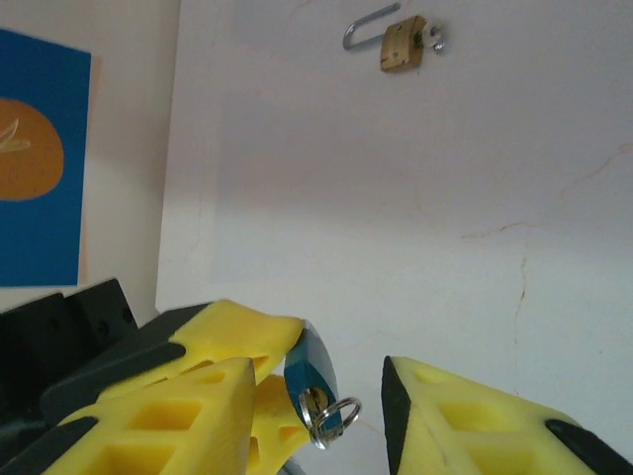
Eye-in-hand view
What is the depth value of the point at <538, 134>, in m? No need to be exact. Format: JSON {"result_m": 0.19}
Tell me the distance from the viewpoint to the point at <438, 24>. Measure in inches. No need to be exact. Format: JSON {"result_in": 9}
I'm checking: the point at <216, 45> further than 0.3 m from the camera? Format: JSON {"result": true}
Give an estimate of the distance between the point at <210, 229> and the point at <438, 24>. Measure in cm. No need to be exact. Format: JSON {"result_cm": 38}
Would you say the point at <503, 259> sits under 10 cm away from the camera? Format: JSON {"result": false}
